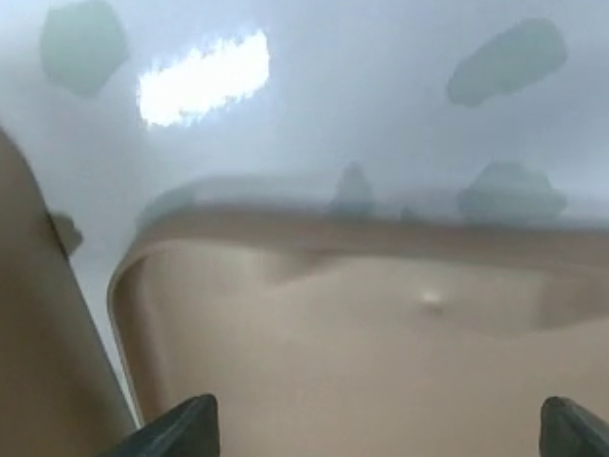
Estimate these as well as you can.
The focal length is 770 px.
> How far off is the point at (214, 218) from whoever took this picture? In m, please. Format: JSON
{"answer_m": 0.159}
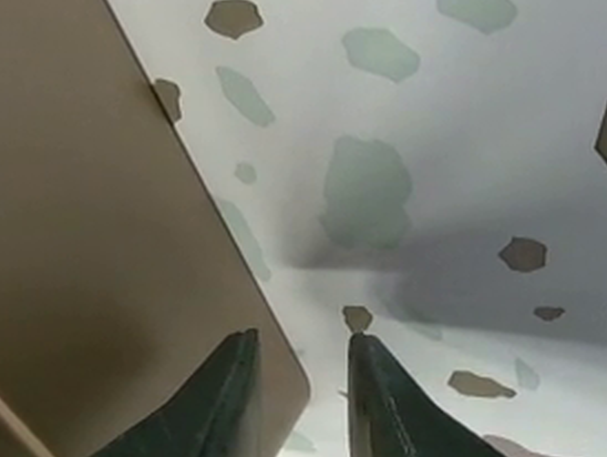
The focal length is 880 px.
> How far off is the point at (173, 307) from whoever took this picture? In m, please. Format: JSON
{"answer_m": 0.152}
